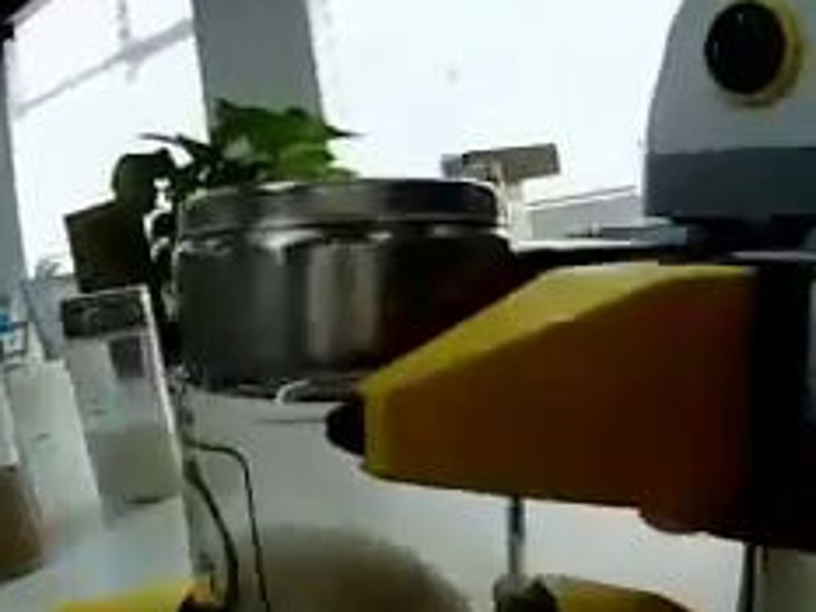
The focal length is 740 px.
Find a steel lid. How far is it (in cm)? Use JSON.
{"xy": [355, 204], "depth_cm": 8.5}
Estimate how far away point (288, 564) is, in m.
0.085
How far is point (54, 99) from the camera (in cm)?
382.2
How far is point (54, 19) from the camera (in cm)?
379.0
